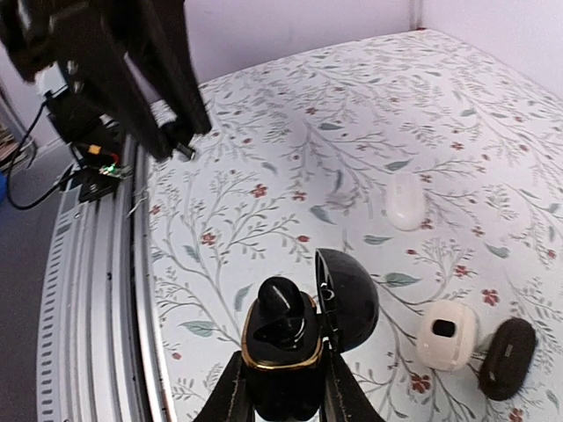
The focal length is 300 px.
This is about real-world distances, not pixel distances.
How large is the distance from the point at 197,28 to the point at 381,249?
1.838 ft

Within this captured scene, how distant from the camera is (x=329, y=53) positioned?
1.810ft

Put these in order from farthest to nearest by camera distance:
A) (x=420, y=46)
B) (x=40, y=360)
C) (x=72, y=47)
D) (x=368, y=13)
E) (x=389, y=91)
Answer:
(x=368, y=13)
(x=420, y=46)
(x=389, y=91)
(x=40, y=360)
(x=72, y=47)

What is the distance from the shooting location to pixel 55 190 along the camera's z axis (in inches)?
16.37

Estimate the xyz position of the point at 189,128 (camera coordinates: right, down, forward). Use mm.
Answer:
(-43, -37, 130)

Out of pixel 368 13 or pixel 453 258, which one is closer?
pixel 453 258

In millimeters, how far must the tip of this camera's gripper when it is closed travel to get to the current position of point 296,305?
21

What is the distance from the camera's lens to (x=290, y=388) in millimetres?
71

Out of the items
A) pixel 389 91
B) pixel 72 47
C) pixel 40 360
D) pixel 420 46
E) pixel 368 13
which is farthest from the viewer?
pixel 368 13

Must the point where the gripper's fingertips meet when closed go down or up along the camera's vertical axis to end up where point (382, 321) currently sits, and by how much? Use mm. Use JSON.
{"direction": "down", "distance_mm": 36}

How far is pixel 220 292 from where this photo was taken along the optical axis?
0.842ft

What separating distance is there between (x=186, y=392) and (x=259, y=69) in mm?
543

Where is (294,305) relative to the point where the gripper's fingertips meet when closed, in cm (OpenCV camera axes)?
(0.2, -2.1, 0.0)

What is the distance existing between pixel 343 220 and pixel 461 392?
0.615ft

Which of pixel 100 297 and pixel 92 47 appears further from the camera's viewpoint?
pixel 100 297

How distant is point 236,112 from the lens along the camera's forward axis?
1.466 feet

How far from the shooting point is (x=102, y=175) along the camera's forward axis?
1.282 ft

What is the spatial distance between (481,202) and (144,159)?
444mm

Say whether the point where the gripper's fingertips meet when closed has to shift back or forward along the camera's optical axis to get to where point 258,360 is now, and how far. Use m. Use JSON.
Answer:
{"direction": "back", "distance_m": 0.023}

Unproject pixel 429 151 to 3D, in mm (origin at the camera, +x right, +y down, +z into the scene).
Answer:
(176, -69, 325)

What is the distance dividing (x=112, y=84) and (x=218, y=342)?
8.04 inches

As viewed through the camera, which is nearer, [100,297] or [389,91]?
[100,297]

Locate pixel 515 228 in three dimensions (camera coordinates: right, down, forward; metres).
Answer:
(0.234, 0.019, 0.239)

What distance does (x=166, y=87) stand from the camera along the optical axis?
11.8cm

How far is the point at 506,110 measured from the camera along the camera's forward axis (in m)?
0.357

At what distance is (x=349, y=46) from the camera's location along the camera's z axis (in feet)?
1.859

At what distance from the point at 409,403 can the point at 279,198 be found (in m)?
0.230
